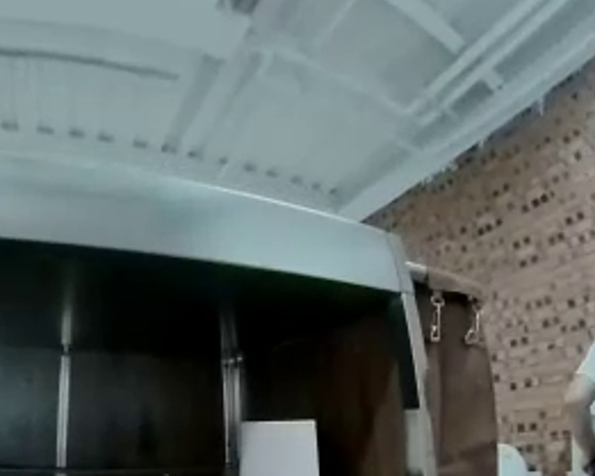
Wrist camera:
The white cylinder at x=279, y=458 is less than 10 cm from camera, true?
no
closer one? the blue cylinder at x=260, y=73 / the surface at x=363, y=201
no blue cylinder visible
